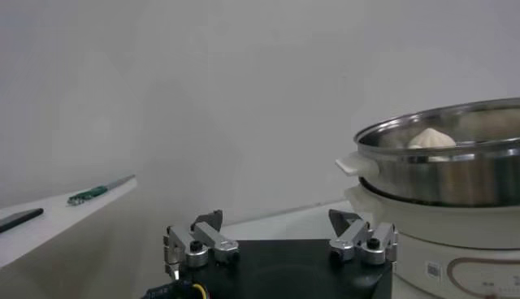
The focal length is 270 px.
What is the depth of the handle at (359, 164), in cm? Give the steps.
Actual size ≈ 6.1 cm
Edge pixels: (336, 164), (377, 164)
Size in the image = 377 − 336 = 41 px
Distance = focal length × actual size / size in the image = 270 × 6.1 / 41 = 40.2 cm
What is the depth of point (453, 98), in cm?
69.6
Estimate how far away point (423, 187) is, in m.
0.323
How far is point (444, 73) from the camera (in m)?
0.685
